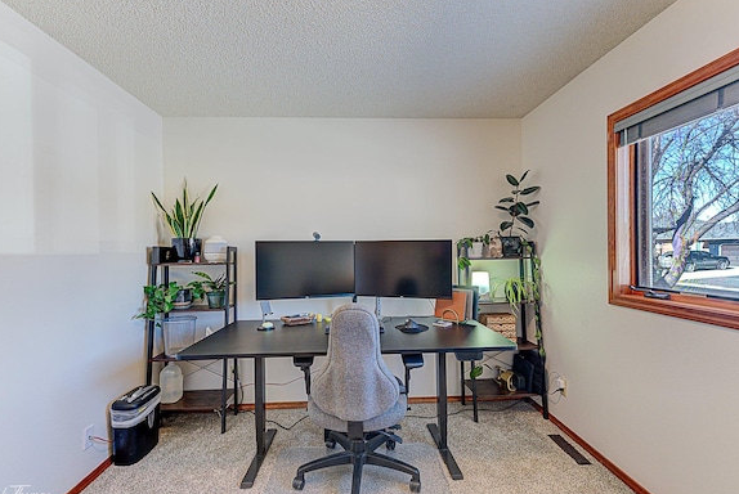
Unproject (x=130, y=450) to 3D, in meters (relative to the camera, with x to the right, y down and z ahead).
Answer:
(-1.53, 1.31, 2.20)

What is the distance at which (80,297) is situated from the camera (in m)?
2.05

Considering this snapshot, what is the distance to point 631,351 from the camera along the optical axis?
191cm

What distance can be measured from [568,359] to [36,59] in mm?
3762

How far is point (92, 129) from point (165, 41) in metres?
0.81

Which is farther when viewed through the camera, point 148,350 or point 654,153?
point 148,350

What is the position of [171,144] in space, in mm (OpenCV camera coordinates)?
(-1735, -899, 3007)

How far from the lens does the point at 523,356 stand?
113 inches

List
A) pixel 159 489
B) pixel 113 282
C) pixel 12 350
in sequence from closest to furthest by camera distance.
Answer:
pixel 12 350 < pixel 159 489 < pixel 113 282

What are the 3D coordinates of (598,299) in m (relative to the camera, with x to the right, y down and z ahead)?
(1.48, 0.34, 2.18)

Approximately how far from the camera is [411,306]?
3060 millimetres

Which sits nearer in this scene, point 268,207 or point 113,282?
point 113,282

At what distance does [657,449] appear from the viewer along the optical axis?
5.70 ft

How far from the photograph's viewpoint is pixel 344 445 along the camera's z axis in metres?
2.06

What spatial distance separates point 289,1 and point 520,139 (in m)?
2.35

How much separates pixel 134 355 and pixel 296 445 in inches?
54.4

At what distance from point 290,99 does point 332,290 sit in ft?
5.01

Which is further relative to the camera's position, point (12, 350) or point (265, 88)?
point (265, 88)

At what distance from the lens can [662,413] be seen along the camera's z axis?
1.71m

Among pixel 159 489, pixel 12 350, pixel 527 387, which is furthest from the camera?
pixel 527 387

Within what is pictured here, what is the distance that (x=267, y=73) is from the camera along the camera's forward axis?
227 centimetres

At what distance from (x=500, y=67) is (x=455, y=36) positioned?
0.52m

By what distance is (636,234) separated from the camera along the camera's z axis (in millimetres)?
2009
